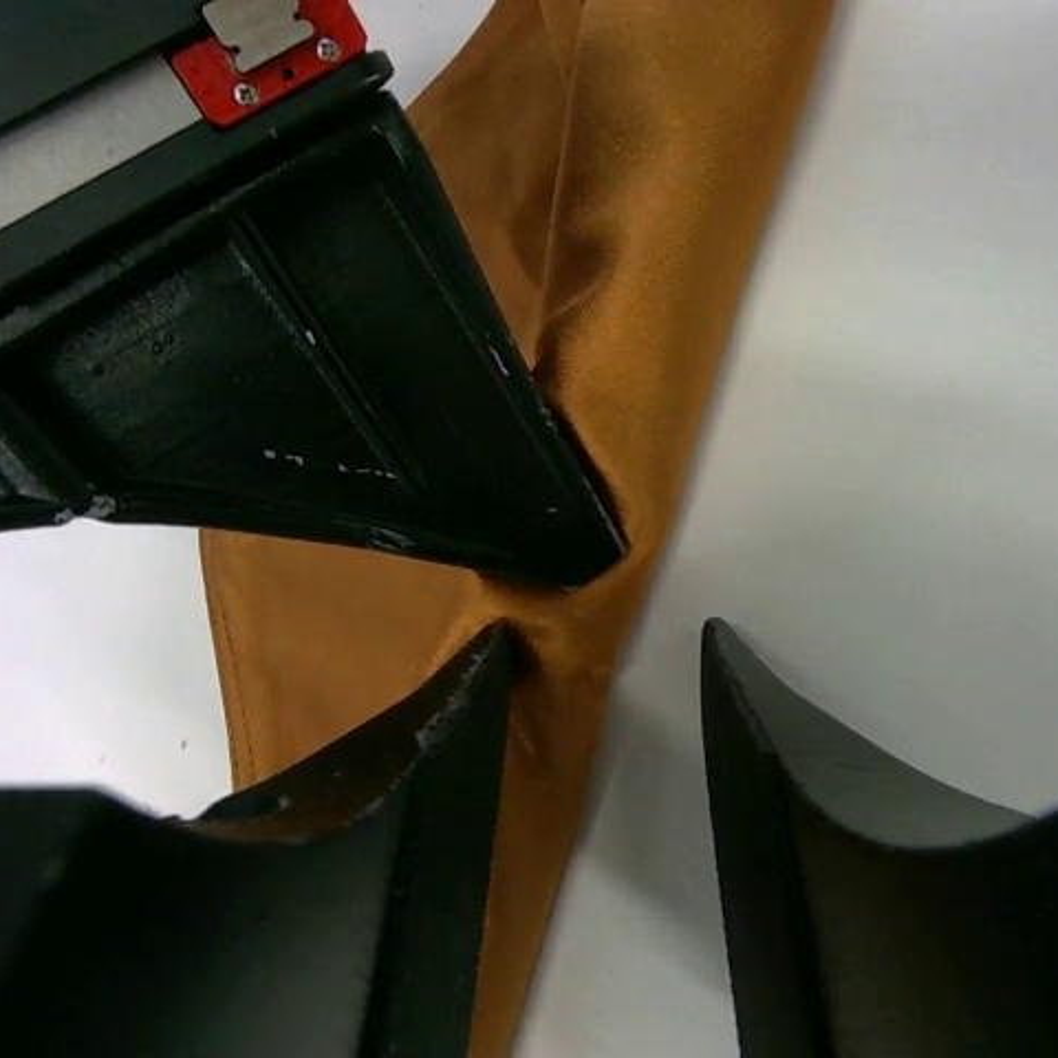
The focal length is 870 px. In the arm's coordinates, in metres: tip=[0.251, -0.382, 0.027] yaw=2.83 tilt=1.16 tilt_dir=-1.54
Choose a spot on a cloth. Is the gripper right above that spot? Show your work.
Cloth: at (607, 137)
Where the gripper would land: (654, 643)
Offset right in the picture ≈ 0.010 m (measured parallel to the ground, though from here the point appears left of the landing spot)
Offset up in the picture ≈ 0.087 m
Picture right, in the arm's axes = (cos(yaw), sin(yaw)) = (cos(2.83), sin(2.83)) = (-0.952, 0.307)
Picture up, in the arm's axes = (-sin(yaw), cos(yaw)) = (-0.307, -0.952)
Move = offset right * picture right + offset up * picture up = 0.010 * (-0.952, 0.307) + 0.087 * (-0.307, -0.952) = (-0.036, -0.080) m
Goal = tip + move = (0.251, -0.382) + (-0.036, -0.080) = (0.215, -0.462) m
Length of the move = sqrt((-0.036)^2 + (-0.080)^2) = 0.088 m
Lined up (within 0.02 m)? 0.088 >= 0.02, so no
